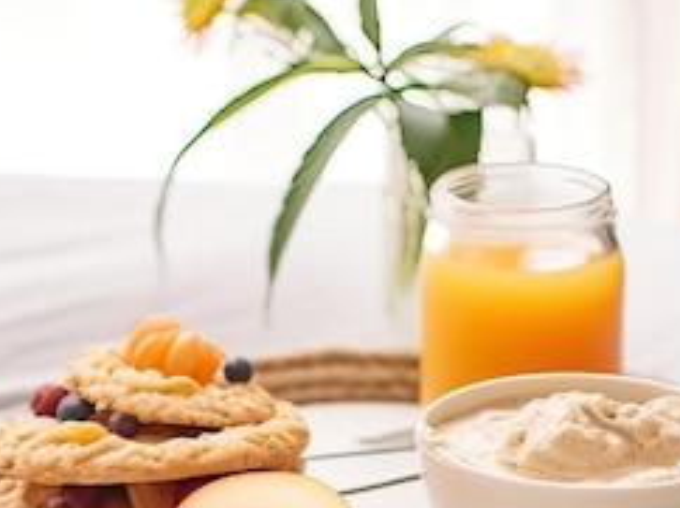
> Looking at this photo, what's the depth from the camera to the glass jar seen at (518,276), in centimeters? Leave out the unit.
119.9
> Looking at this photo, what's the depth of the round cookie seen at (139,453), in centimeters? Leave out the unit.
105.3
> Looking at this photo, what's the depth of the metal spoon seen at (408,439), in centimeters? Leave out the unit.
123.3
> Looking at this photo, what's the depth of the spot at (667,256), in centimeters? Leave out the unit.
140.8
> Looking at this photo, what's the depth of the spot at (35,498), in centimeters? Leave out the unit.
107.9
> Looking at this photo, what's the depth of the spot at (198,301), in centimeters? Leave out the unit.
137.1
